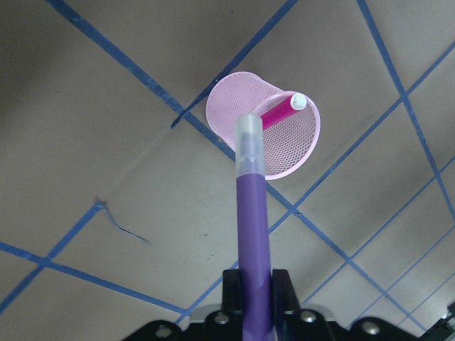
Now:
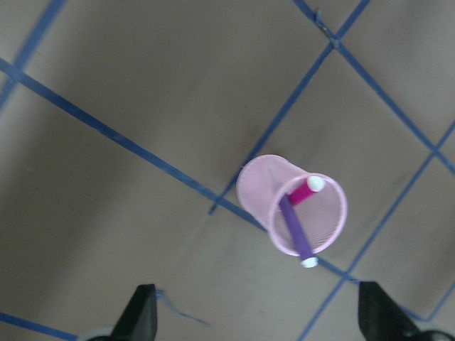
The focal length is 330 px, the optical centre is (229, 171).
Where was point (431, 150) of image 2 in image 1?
[400, 95]
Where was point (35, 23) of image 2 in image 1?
out of view
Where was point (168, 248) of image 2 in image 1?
[121, 157]
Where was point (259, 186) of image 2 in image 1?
[233, 102]
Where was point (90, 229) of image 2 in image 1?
[30, 123]
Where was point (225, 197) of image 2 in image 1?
[191, 110]
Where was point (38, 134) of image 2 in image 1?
out of view
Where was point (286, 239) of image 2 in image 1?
hidden
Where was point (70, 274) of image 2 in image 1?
out of view
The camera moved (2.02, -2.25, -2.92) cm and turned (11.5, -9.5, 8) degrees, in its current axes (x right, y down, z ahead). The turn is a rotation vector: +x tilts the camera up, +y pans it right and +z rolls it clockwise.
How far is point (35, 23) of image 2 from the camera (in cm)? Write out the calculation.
Same point in image 1: out of view, so can't triangulate
Depth by eye: about 29.8 cm
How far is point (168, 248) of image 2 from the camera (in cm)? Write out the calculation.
Same point in image 1: (121, 157)
Lens distortion: small
Corrected for the turn = (121, 157) rotated by (-11.5, 9.5, -8) degrees = (181, 234)
Shift in y = 234 - 248 = -14 px
Pixels from centre = 234 - 171 = 63 px
Depth = (focal length * move down - pixels from centre * move ahead) / shift = (330 * (-2.25) - 63 * (-2.92)) / (-14) = (-742.5 - (-183.96)) / (-14) = -558.54 / (-14) = 39.9 cm
